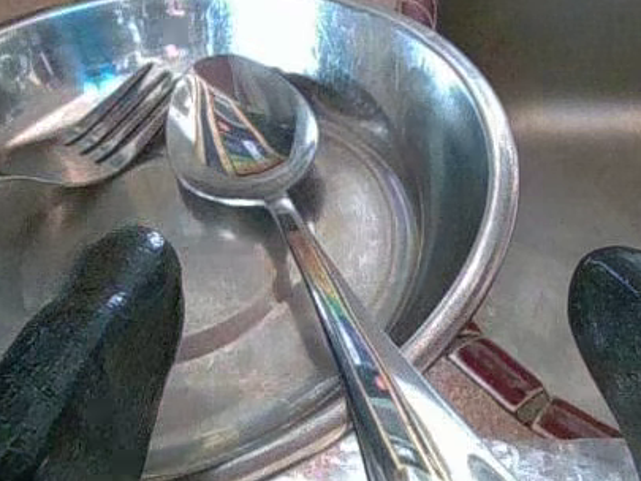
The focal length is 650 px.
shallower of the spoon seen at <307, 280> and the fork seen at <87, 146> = The spoon
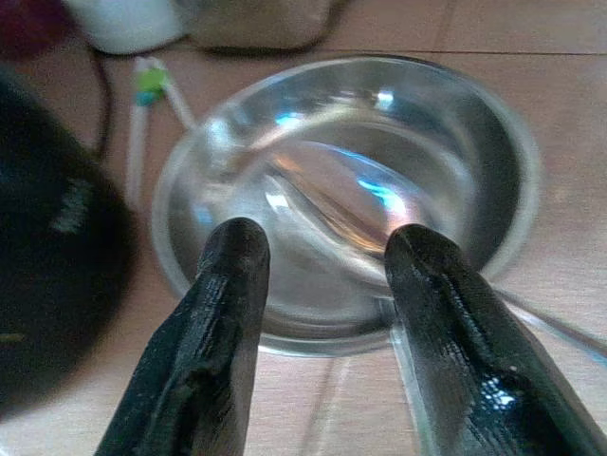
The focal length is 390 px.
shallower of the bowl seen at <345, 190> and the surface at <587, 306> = The surface at <587, 306>
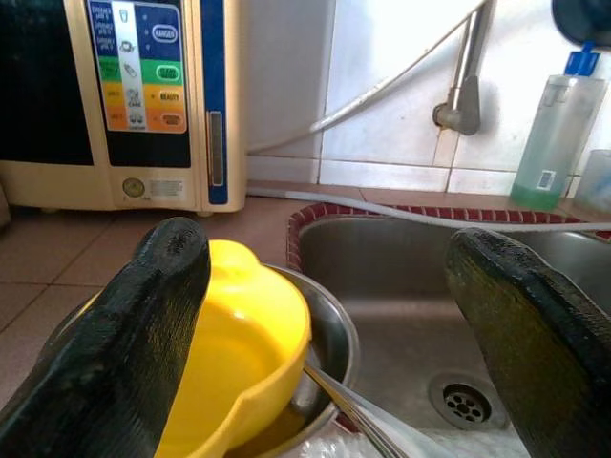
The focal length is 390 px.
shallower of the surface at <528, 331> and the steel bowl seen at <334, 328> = The surface at <528, 331>
